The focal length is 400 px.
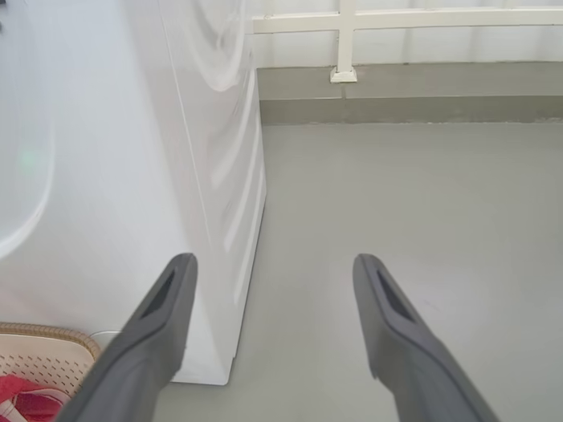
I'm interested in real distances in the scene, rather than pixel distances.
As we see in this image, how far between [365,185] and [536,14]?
56.1cm

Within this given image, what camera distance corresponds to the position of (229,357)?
0.441 m

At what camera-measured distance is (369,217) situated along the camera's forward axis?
0.710m

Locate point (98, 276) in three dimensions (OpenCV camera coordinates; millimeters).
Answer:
(-163, 57, 338)

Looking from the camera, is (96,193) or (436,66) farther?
(436,66)

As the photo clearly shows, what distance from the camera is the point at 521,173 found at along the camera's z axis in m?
0.784

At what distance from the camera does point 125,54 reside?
21.3 centimetres

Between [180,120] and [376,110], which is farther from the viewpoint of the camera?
[376,110]

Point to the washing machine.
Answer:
[87,155]

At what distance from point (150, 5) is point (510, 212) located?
682mm

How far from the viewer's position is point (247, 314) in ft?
1.811

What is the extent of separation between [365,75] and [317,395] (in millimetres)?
826

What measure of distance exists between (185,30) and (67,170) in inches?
5.21

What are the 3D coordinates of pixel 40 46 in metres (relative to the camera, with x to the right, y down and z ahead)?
(-0.140, -0.096, 0.214)

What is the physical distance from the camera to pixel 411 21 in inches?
34.49

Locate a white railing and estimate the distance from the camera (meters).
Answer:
[471,17], 0.871 meters

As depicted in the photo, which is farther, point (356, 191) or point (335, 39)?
point (335, 39)

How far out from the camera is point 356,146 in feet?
2.899

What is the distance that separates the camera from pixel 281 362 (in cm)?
49.5
